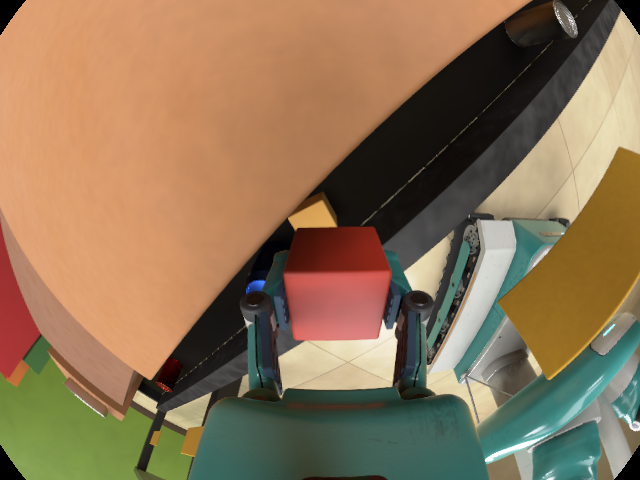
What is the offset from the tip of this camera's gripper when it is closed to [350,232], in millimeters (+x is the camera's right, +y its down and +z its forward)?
(8, -28, 1)

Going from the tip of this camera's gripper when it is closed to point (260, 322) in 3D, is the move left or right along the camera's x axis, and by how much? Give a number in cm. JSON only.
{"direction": "left", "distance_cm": 3.4}

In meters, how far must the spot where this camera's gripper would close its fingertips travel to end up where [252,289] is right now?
0.220

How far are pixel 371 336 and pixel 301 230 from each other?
0.075 metres

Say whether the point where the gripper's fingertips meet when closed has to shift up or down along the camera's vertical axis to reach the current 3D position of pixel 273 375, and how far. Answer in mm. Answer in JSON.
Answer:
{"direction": "down", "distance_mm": 25}

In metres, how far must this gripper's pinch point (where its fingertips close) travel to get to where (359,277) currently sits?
0.035

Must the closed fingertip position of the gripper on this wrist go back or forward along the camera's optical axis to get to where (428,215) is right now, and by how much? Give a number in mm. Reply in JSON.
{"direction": "forward", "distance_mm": 144}

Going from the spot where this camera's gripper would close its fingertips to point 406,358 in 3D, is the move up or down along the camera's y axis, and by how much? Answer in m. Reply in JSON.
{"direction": "down", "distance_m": 0.019}

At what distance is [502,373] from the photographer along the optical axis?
16.85 inches

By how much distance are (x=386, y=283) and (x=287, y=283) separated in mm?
46

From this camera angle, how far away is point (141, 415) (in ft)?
5.138

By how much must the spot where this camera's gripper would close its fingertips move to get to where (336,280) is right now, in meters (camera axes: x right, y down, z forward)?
(-0.002, -0.005, -0.033)

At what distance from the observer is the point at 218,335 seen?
55.6 centimetres

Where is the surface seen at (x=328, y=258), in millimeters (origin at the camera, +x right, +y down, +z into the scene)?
(4, 9, 110)

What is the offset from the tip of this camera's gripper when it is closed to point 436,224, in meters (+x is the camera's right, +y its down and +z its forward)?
(0.149, -0.044, 0.150)

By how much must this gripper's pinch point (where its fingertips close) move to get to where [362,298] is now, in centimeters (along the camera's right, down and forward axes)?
(1.1, 0.5, -2.8)

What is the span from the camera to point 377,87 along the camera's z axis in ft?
0.116

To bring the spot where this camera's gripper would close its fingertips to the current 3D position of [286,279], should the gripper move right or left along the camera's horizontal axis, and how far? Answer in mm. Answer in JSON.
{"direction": "left", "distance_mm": 25}

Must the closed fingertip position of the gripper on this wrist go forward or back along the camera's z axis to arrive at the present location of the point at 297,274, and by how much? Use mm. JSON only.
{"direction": "back", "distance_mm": 33}

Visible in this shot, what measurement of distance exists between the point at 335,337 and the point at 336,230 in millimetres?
63
